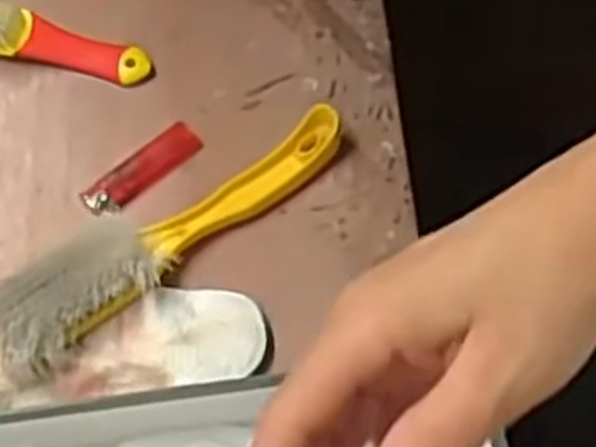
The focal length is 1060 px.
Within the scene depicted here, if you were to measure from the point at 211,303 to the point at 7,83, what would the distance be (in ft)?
0.653

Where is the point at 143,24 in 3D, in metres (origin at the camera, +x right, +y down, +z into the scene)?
(-0.097, -0.126, 0.661)

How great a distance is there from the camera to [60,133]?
0.634 metres

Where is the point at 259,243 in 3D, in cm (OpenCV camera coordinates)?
(-2.2, 1.1, 60.7)

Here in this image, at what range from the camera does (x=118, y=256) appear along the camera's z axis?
563 millimetres

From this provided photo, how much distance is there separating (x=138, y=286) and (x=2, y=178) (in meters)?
0.115

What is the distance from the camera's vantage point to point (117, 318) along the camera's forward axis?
0.573 m

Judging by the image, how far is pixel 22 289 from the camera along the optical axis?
1.804ft

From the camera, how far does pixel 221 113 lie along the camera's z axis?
65.1 cm

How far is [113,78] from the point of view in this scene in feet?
2.130

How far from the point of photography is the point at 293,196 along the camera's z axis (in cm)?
62.4

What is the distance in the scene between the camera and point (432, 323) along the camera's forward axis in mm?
317

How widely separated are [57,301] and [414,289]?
280 millimetres

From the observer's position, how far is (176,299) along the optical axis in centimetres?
58.4

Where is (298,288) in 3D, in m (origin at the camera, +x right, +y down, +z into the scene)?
(-0.001, 0.036, 0.597)

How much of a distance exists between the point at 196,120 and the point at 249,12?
3.33 inches
